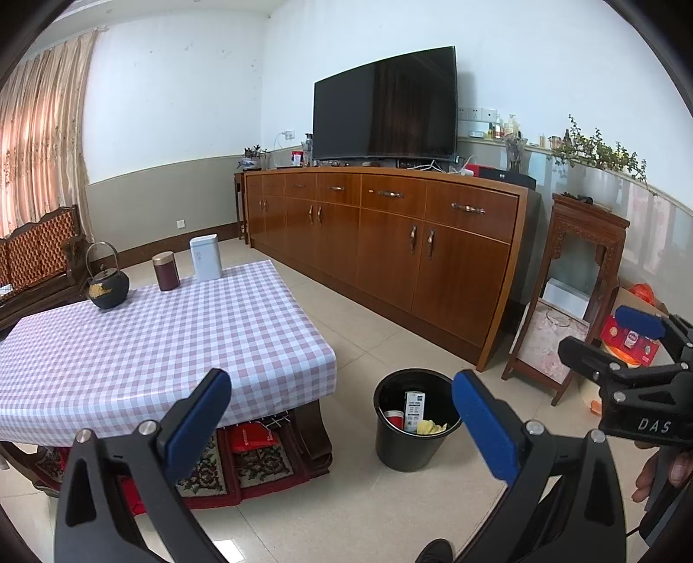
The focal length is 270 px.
Q1. How far is the surface at 526,361 from me, looking through this camera? I need it in centimetres. Return JSON.
A1. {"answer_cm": 86.2}

Q2. What's the depth to the surface at 281,519? I need it in centimetres. Return JSON.
A2. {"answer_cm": 49.3}

Q3. The surface at 226,257 or the surface at 289,224: which one is nearer the camera? Return JSON.
A3. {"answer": "surface at 289,224"}

Q4. which of the surface at 328,182 and the surface at 409,220 does the camera see from farther away
Return JSON.
A4. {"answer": "surface at 328,182"}

Q5. distance camera the surface at 369,73
I need it in centimetres. Return JSON.
A5. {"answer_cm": 119.5}

